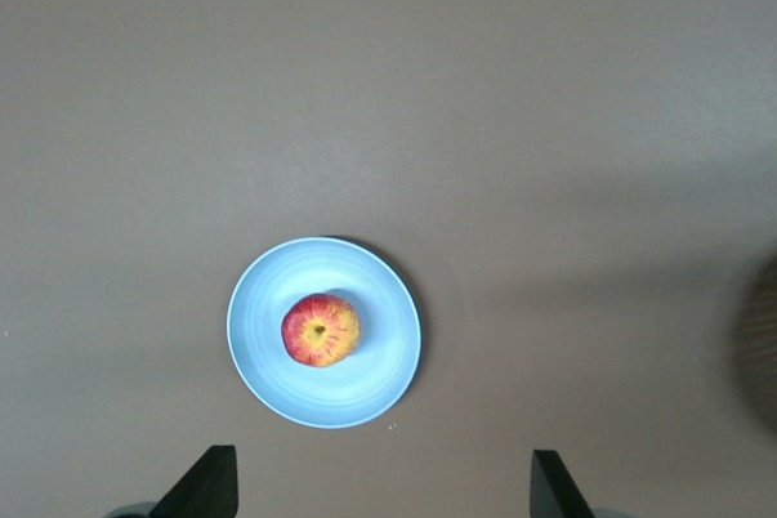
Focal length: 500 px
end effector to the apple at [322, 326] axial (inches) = 12.0
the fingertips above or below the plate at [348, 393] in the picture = below
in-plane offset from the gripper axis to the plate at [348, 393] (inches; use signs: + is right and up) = (-2.4, -3.1)
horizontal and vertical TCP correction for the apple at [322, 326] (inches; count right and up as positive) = (-3.1, +0.1)
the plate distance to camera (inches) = 20.7
